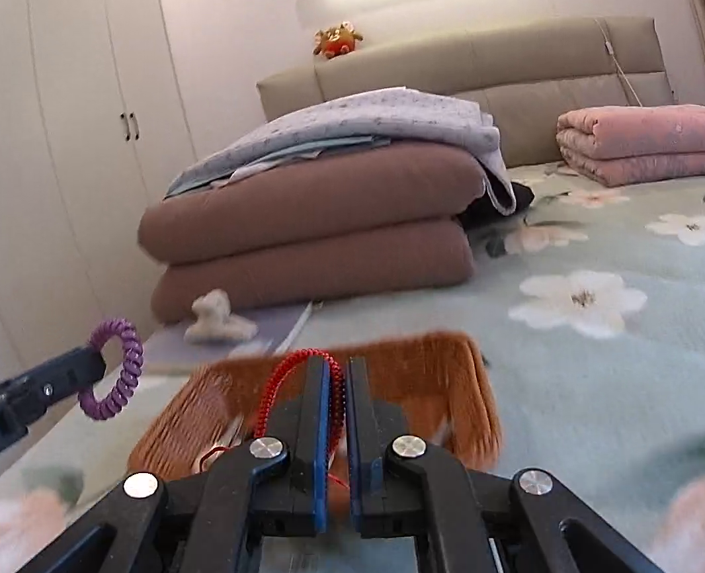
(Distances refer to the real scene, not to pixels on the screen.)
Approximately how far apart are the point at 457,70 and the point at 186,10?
1.474 meters

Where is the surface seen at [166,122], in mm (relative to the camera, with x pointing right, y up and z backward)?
(-927, 809, -1754)

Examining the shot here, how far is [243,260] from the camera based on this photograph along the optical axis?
68.6cm

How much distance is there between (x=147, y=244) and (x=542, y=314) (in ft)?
2.224

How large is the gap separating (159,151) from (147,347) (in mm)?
1413

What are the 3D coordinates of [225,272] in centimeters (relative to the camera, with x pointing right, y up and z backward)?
(-22.3, 2.4, -68.9)

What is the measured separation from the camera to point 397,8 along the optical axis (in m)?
1.545

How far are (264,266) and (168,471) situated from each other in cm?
41.9

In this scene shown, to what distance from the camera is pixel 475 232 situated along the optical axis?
2.881ft

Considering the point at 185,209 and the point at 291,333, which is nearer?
the point at 291,333

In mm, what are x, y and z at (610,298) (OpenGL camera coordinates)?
(346, -20, -465)

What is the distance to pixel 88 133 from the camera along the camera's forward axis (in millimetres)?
1262

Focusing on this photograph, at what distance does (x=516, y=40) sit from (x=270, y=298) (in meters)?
1.486

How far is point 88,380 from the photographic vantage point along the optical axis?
17.5 centimetres

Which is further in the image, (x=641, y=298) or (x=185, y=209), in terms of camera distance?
(x=185, y=209)

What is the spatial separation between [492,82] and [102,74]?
65.19 inches

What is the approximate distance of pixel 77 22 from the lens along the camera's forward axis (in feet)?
3.715

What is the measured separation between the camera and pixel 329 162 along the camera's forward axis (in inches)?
26.04

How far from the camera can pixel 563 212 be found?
2.818 feet

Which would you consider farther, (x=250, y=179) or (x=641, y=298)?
(x=250, y=179)

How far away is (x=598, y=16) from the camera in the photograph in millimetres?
1274

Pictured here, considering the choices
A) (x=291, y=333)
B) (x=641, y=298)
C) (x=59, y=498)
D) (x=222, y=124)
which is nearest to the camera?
(x=59, y=498)

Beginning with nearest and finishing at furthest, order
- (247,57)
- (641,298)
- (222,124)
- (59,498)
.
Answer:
(59,498)
(641,298)
(247,57)
(222,124)
